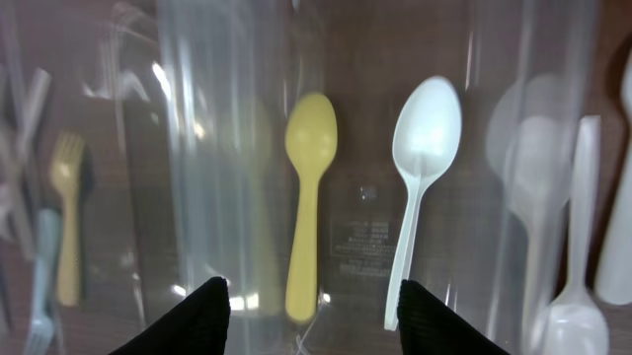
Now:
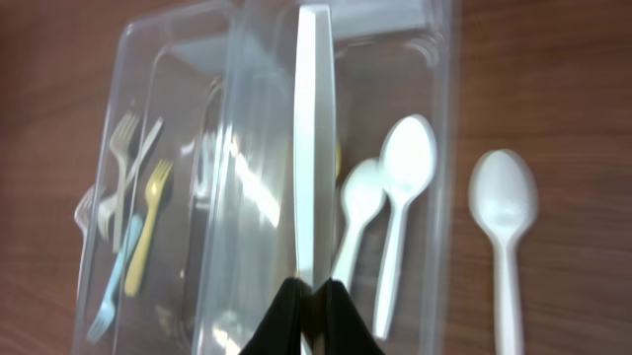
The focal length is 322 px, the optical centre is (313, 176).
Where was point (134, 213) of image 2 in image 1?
[43, 207]
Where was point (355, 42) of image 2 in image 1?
out of view
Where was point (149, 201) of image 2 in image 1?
[62, 191]
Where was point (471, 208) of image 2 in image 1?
[503, 188]
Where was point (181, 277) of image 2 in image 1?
[135, 279]
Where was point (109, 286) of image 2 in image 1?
[35, 299]
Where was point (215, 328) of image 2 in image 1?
hidden
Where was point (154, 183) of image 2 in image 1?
[63, 168]
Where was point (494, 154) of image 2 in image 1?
[536, 122]
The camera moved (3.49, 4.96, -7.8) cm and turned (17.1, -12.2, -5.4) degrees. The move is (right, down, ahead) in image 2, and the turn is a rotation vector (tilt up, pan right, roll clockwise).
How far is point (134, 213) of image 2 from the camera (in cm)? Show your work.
In image 1: (43, 207)
Lens distortion: small
Without the rotation = (43, 207) rotated by (-17.1, 12.2, 5.4) degrees = (126, 277)
Parallax in y = 277 - 213 = 64 px
Pixels from centre = 277 - 176 = 101 px
Depth = (focal length × move down - pixels from centre × move ahead) / parallax = (322 × 4.96 - 101 × (-7.8)) / 64 = (1597.12 - (-787.8)) / 64 = 2384.92 / 64 = 37.3 cm
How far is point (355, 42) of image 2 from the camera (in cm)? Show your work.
In image 1: out of view, so can't triangulate
Depth by eye ≈ 28.3 cm
